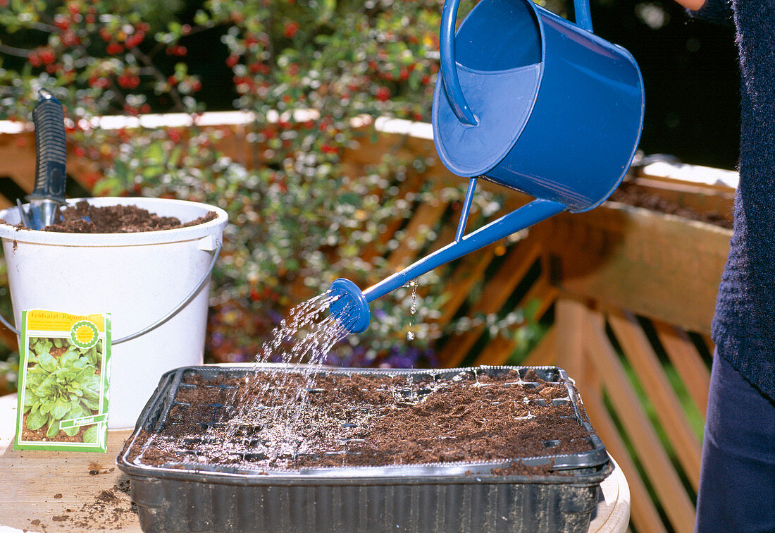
40 mm of clearance, enough for the seed packet at column 63, row 381?
[A] Yes [B] No
B
What would a ruler say the seed packet at column 63, row 381 is, lengthwise?
[A] 1106 mm [B] 121 mm [C] 253 mm [D] 529 mm
B
What's the camera's distance to the watering can spout at column 478, row 239?
[A] 891 mm [B] 615 mm
A
